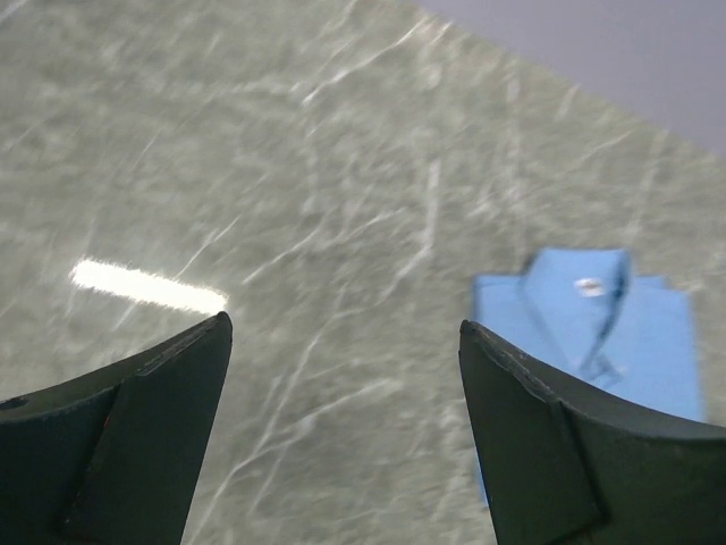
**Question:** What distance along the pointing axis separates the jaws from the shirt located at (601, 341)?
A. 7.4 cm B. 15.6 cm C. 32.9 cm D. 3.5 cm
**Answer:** B

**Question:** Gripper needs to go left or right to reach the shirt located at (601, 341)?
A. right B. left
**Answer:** A

